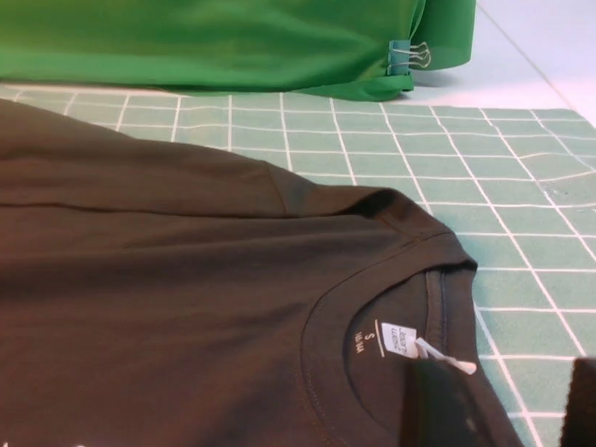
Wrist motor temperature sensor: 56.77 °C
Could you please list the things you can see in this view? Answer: I can see a dark garment, a pale green surface with a white grid, a green cloth, a metal clip and the blurry dark tips of a gripper.
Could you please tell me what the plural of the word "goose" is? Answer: The plural of "goose" is "geese".
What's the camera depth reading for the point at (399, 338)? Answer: 359 millimetres
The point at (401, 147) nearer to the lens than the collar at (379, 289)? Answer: nope
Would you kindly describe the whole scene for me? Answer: A dark garment lies on a pale green surface marked with white grid lines, with its neckline towards the right and some printing and a small white tag inside it. Behind it hangs a bright green cloth with a clip on it, in front of a pale background. Blurry dark shapes, probably the gripper's fingers, show at the bottom right.
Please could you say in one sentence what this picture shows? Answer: The picture shows a dark garment spread out on a gridded green surface, with a green cloth hanging behind it.
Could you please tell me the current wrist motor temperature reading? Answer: The wrist motor temperature reads 56.77 °C.
